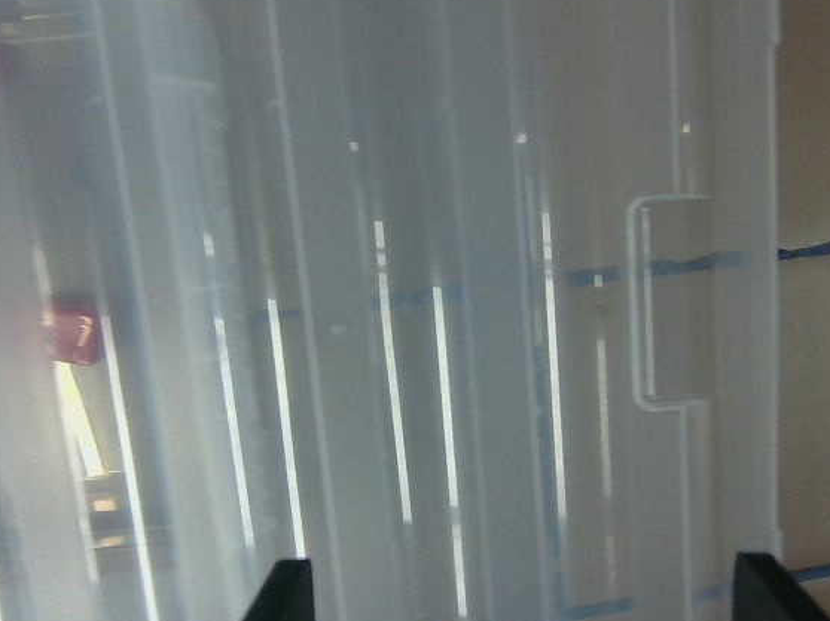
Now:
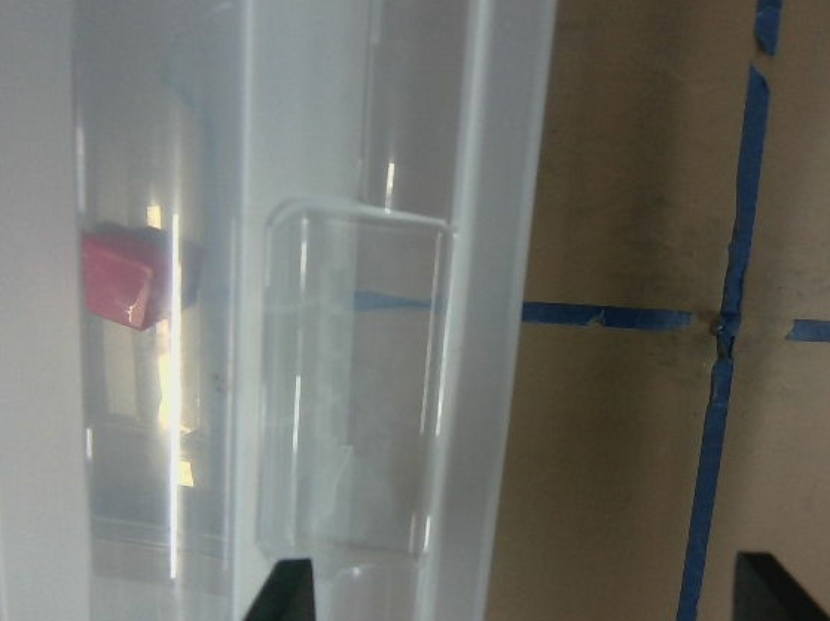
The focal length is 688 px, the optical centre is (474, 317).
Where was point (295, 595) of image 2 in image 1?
on the gripper
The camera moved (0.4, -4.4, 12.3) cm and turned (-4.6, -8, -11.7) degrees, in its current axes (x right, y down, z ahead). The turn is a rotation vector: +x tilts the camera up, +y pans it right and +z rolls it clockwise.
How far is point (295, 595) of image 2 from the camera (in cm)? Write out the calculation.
Match in image 1: it moves with the camera, so can't triangulate
Estimated depth: about 13.0 cm
